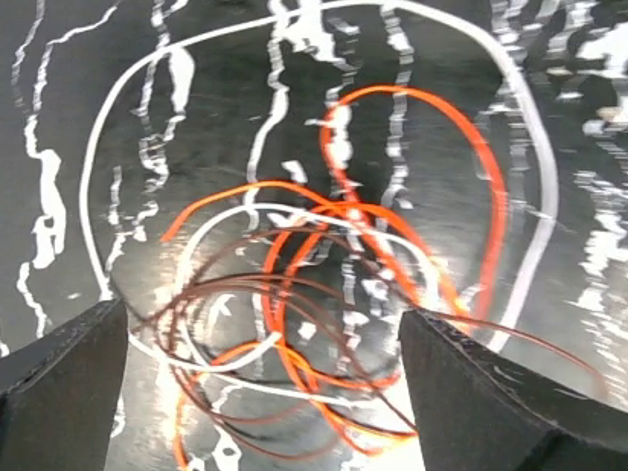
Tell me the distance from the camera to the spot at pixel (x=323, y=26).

about 249 mm

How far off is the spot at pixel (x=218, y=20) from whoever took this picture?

about 250 mm

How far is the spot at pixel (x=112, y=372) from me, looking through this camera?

about 131 mm

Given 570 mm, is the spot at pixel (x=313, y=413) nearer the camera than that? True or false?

true

